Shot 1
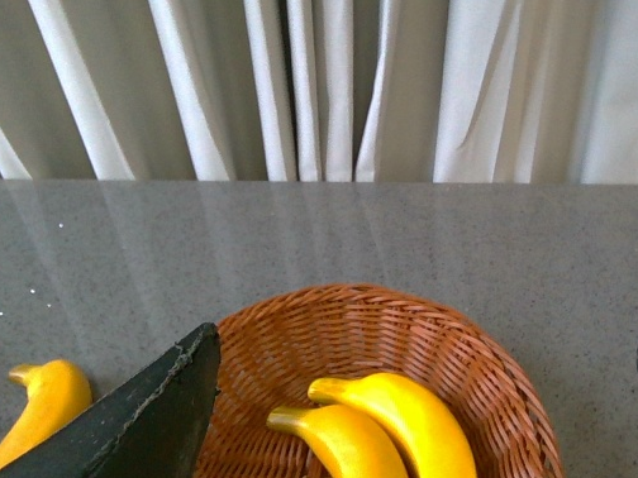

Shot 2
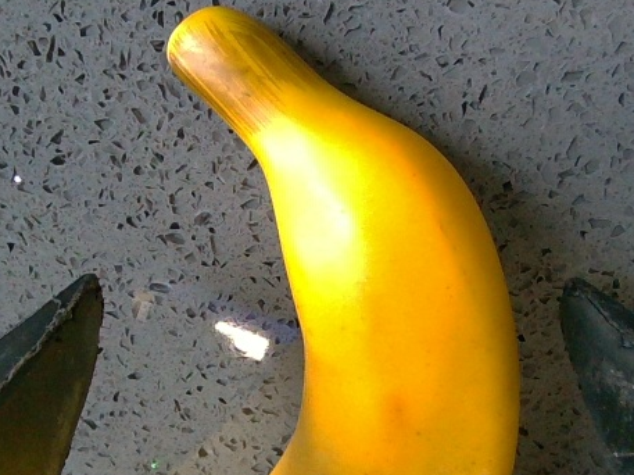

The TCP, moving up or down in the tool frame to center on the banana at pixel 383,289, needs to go 12 millimeters up.
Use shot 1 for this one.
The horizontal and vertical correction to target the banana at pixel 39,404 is 235 millimeters to the left and 193 millimeters down.
